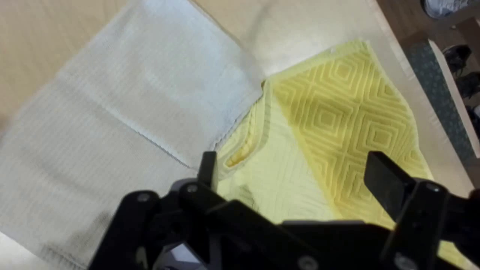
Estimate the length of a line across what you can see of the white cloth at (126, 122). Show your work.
Physical size ~ 35.2 cm
Edge pixels: (11, 237), (221, 30)
Size in pixels = sqrt((221 - 11)**2 + (237 - 30)**2) = 295 px
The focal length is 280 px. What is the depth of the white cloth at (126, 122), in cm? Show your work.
Depth = focal length * physical size / size in pixels = 280 * 35.2 / 295 = 33.4 cm
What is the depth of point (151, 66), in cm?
35.3
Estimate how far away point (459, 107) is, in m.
0.847
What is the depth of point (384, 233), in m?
0.093
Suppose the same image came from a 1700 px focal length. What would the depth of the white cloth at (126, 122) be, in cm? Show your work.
Depth = focal length * physical size / size in pixels = 1700 * 35.2 / 295 = 202.8 cm
